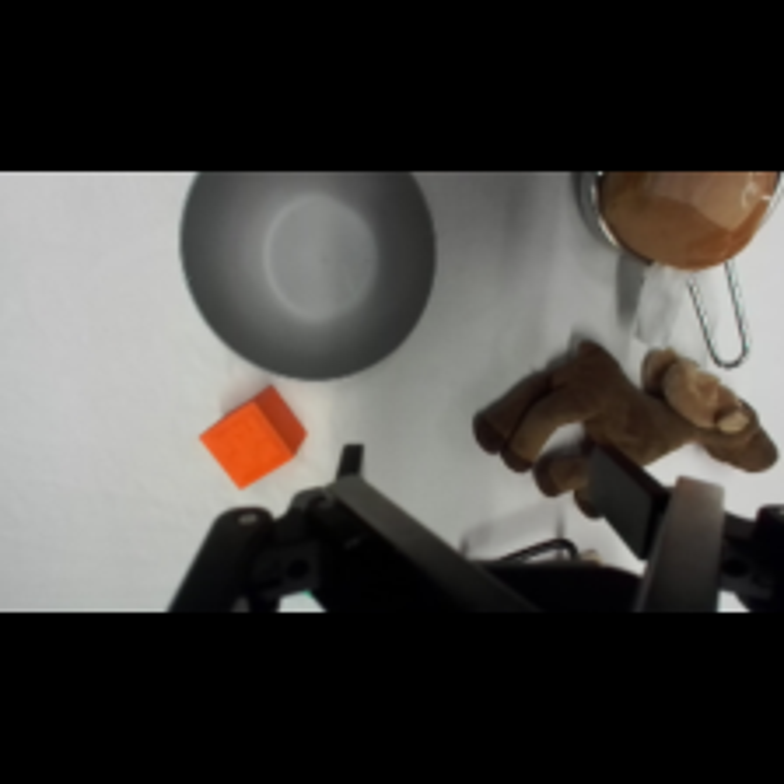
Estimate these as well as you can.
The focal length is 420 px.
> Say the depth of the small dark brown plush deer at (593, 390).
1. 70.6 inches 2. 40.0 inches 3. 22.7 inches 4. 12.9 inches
4. 12.9 inches
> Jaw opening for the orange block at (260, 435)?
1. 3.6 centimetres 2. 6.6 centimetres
2. 6.6 centimetres
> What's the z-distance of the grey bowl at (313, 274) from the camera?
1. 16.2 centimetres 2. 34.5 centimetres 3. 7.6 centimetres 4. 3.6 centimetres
2. 34.5 centimetres
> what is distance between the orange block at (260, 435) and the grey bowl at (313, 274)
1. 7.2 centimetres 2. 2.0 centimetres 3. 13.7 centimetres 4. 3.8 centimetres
3. 13.7 centimetres
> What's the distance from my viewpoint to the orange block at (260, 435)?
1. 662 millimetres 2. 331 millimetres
2. 331 millimetres
